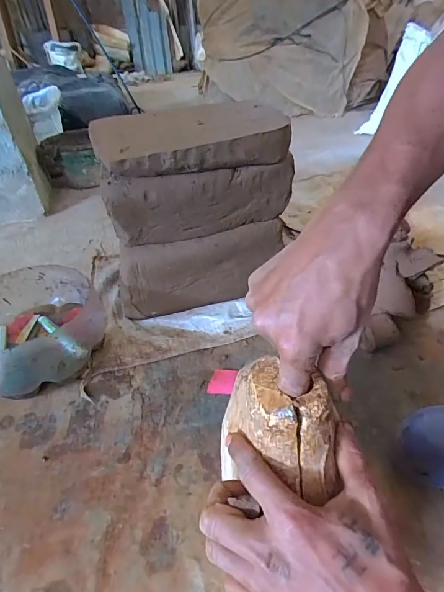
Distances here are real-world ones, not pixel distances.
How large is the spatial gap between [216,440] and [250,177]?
414 millimetres

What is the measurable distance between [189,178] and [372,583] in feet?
1.707

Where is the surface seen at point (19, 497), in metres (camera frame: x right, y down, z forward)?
(-0.268, 0.267, 0.485)

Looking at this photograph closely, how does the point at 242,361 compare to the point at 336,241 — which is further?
the point at 242,361

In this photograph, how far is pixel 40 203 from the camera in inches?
45.36

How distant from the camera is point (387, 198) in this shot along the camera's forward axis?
24.8cm

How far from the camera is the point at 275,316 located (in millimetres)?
256

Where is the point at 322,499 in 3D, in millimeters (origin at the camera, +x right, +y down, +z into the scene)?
(74, 150, 271)

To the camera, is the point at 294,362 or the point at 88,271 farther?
the point at 88,271

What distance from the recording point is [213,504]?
25.8 centimetres

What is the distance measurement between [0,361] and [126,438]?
0.212 meters

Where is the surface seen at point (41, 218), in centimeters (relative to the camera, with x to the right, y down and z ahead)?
(-56.9, -24.5, 115.3)

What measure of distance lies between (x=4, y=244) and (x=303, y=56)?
1.686 meters

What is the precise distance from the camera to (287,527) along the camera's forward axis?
0.765 feet

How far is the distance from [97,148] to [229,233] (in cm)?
26.0

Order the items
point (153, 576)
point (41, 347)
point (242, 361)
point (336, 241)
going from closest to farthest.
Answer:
point (336, 241), point (153, 576), point (41, 347), point (242, 361)

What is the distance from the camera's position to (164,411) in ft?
1.899

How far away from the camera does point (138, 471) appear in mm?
506

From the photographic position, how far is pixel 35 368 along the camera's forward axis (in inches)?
21.47

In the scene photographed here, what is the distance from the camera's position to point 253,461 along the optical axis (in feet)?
0.878

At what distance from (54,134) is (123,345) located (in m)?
1.074

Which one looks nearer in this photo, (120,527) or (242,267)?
(120,527)

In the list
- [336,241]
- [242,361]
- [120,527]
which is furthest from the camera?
[242,361]
